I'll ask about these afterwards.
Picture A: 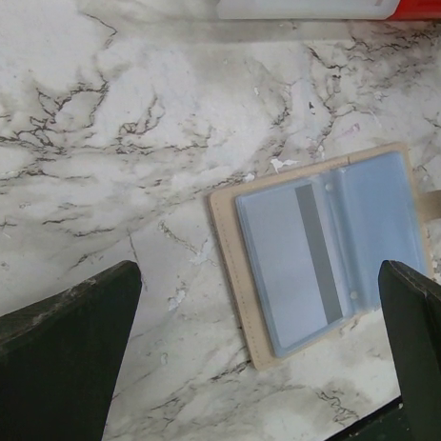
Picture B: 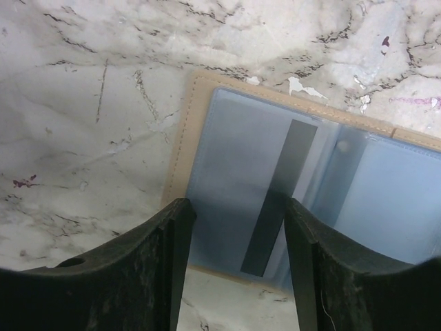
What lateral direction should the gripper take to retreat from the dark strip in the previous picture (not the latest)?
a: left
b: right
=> a
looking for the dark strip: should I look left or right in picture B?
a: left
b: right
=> b
